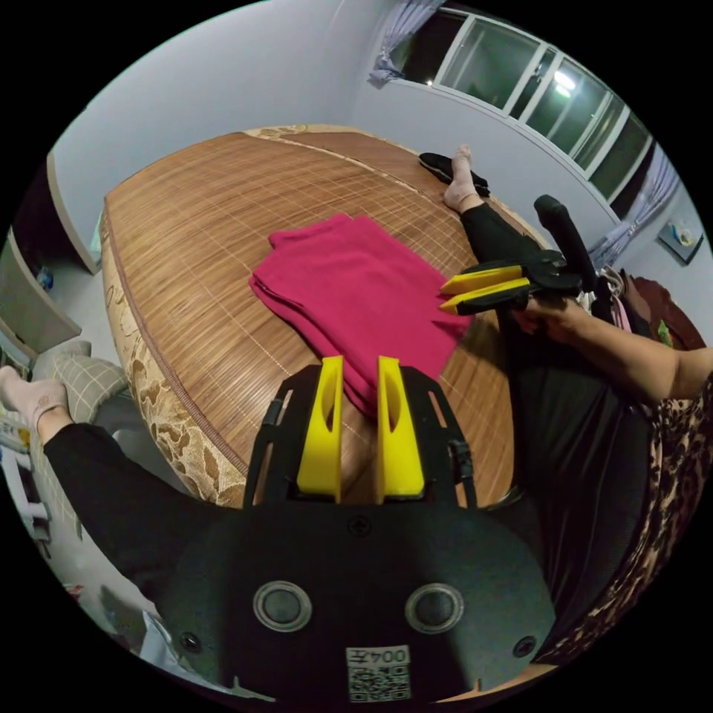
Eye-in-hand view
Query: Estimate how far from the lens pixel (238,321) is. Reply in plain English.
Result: Seen from the camera, pixel (238,321) lies at a depth of 27.9 cm.
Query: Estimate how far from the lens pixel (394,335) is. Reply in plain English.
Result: Seen from the camera, pixel (394,335) lies at a depth of 32.3 cm.
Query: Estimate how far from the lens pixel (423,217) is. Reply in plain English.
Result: Seen from the camera, pixel (423,217) lies at a depth of 53.5 cm.
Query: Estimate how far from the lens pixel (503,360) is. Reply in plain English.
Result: Seen from the camera, pixel (503,360) lies at a depth of 39.1 cm.
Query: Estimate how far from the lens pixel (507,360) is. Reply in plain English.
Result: Seen from the camera, pixel (507,360) lies at a depth of 39.6 cm.
